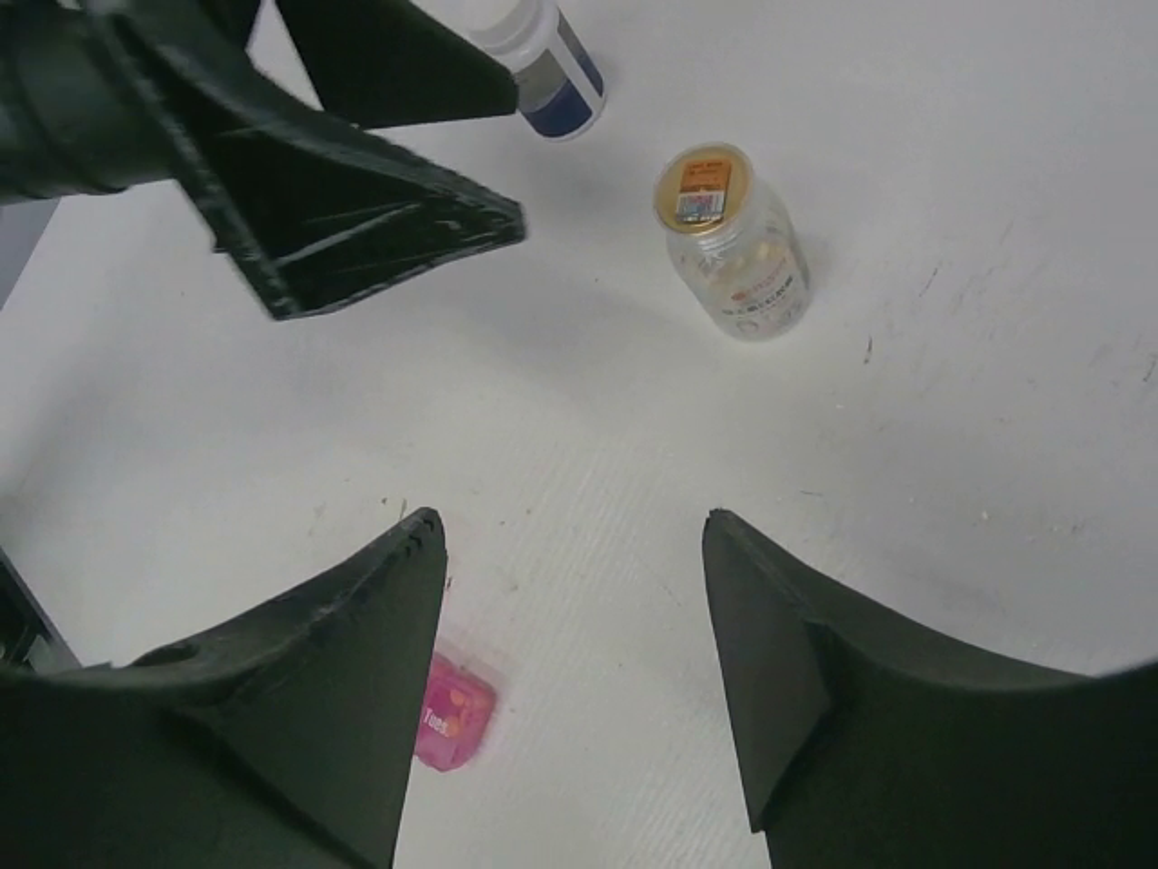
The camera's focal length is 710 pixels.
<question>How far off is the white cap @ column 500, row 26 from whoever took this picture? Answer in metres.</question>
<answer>Somewhere near 0.354 m.</answer>
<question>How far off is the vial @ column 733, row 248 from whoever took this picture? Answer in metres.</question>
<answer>Somewhere near 0.272 m.</answer>
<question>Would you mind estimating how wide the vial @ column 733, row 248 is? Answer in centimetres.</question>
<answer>It measures about 4.8 cm.</answer>
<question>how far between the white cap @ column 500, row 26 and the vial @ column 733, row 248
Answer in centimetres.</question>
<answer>Straight line: 18.7 cm.</answer>
